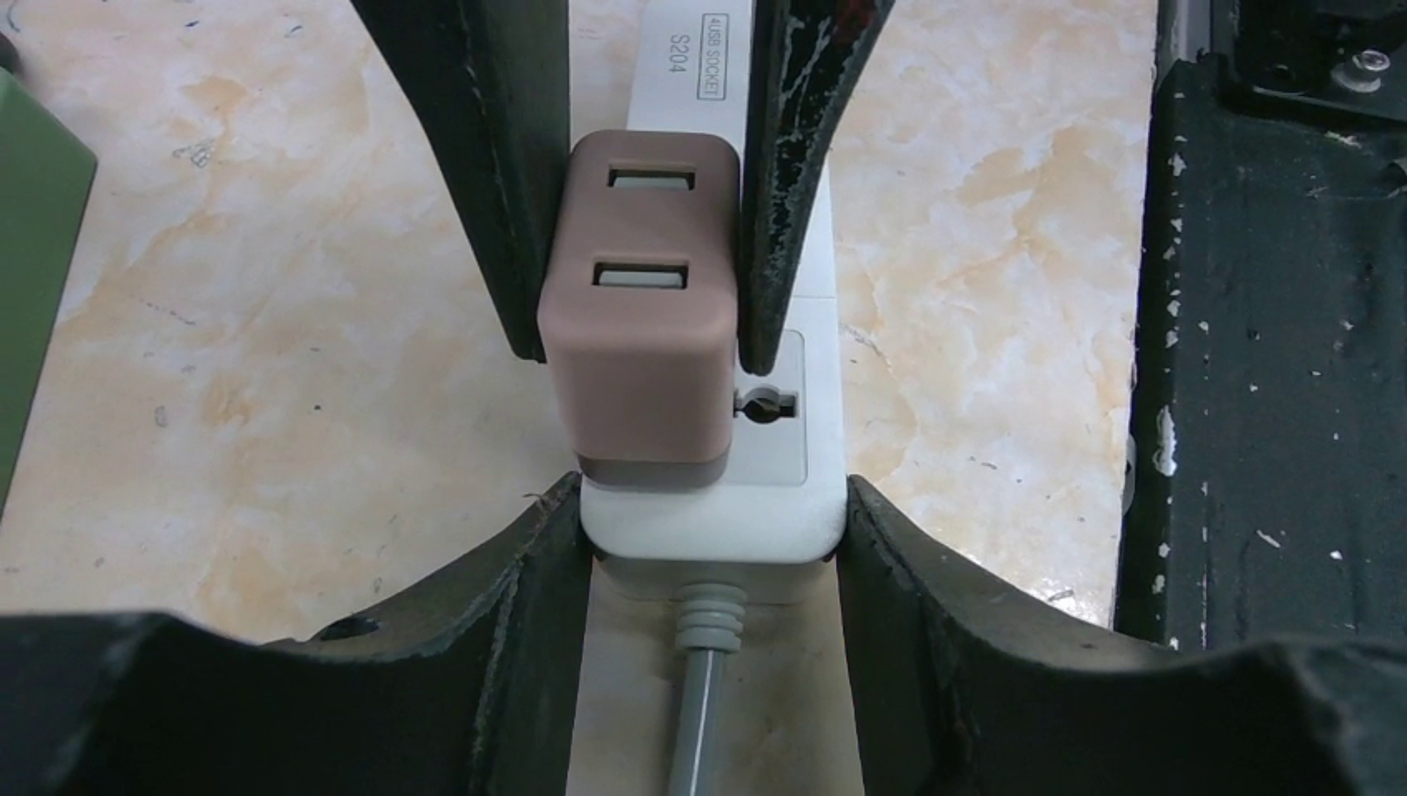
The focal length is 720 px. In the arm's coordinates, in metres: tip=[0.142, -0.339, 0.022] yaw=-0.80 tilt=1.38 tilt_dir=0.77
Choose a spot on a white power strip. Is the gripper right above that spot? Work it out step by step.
White power strip: at (749, 529)
Where the gripper would land: (715, 491)
Error right in the picture ≈ 0.006 m
Error up in the picture ≈ -0.015 m
Picture right, in the arm's axes = (cos(yaw), sin(yaw)) = (cos(-0.80), sin(-0.80)) = (0.697, -0.717)
Picture up, in the arm's axes = (-sin(yaw), cos(yaw)) = (0.717, 0.697)
Move = error right × picture right + error up × picture up = 0.006 × (0.697, -0.717) + (-0.015) × (0.717, 0.697) = (-0.007, -0.015) m
Goal = tip + move = (0.142, -0.339) + (-0.007, -0.015) = (0.135, -0.354) m
Length of the move = √((-0.007)² + (-0.015)²) = 0.017 m
Lined up (within 0.02 m)? 0.017 < 0.02, so yes
